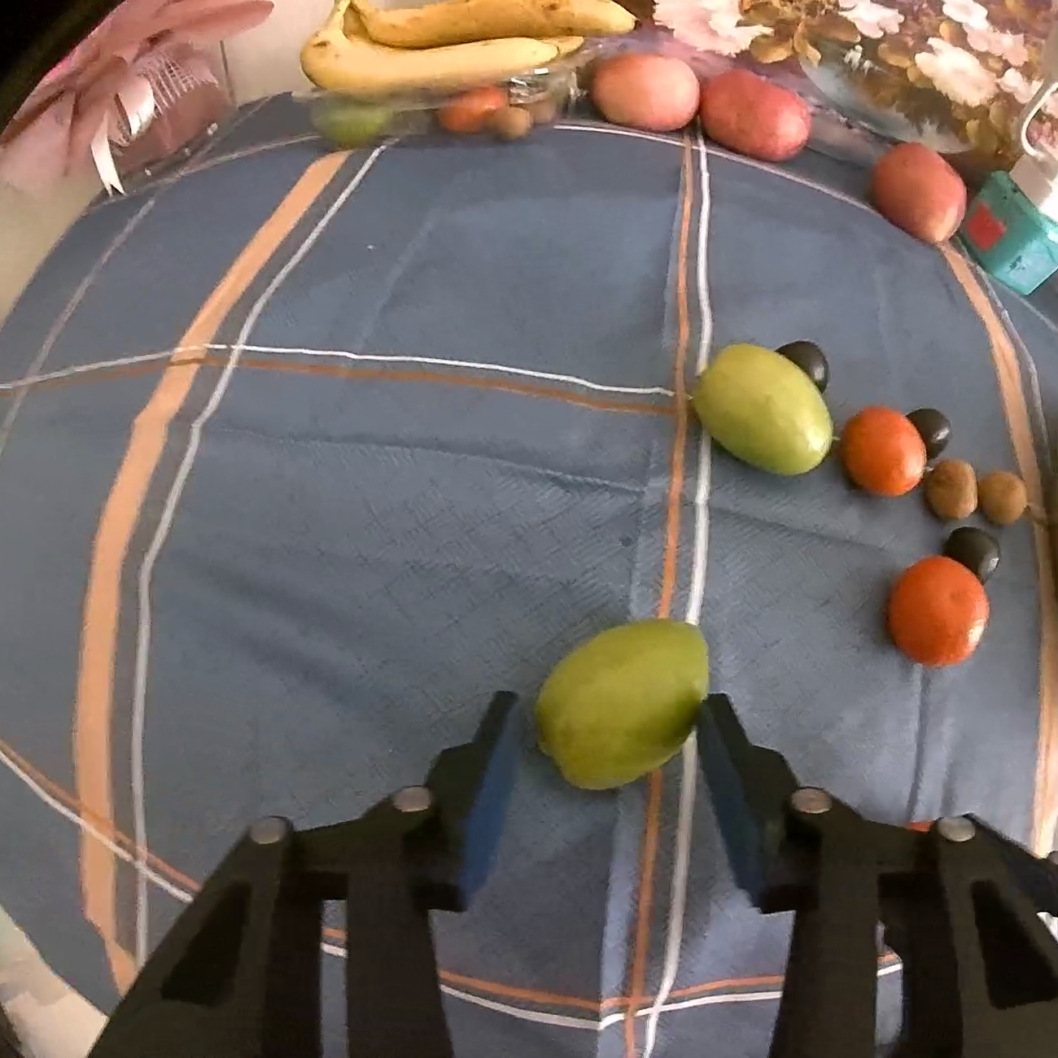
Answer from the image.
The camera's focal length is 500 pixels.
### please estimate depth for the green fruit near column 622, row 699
~11.4 cm

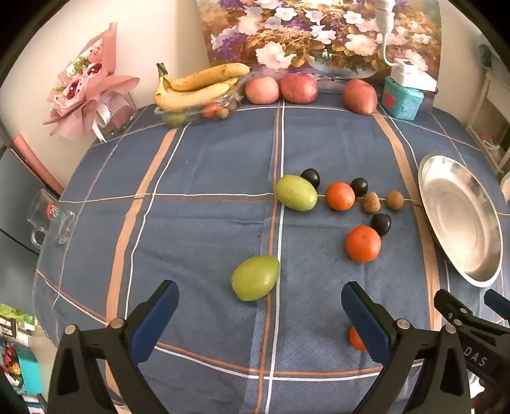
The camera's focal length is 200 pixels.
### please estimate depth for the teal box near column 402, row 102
~26.3 cm

